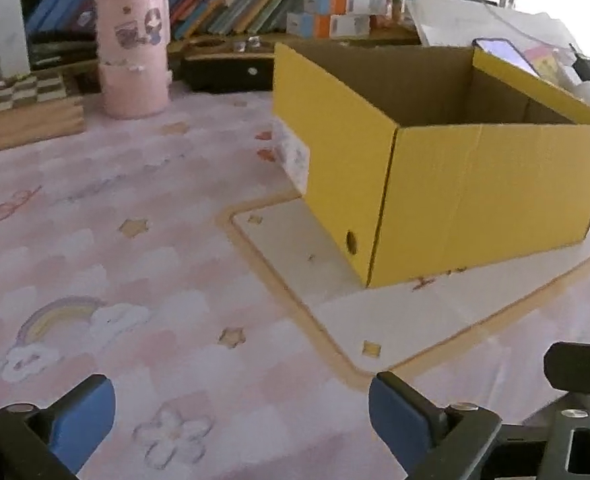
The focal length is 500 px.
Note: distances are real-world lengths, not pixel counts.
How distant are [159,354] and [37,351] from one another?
7.6cm

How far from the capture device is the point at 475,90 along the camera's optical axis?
0.52 m

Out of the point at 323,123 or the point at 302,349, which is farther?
the point at 323,123

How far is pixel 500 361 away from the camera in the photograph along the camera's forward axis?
29.6cm

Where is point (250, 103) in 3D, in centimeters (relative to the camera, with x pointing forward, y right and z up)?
(61.8, -5.4, 17.2)

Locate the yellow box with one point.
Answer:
(458, 193)

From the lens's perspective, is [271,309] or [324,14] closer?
[271,309]

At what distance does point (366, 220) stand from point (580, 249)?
227 millimetres

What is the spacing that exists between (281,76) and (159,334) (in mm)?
254

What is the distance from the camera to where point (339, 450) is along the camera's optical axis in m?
0.24

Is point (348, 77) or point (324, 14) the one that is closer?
point (348, 77)

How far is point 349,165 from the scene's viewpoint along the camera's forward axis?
0.34 metres

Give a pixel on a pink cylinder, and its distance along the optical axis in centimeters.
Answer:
(133, 48), 52.0 centimeters

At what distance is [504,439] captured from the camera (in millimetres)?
86

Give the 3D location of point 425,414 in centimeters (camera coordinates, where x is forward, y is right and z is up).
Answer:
(10.5, 3.0, -3.8)

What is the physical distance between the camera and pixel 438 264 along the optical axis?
1.150ft

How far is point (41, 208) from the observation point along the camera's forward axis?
39.7cm

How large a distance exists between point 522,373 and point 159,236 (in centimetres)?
27.5

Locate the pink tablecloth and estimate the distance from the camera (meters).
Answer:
(121,214), 0.395 meters

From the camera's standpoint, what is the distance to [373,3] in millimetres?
826
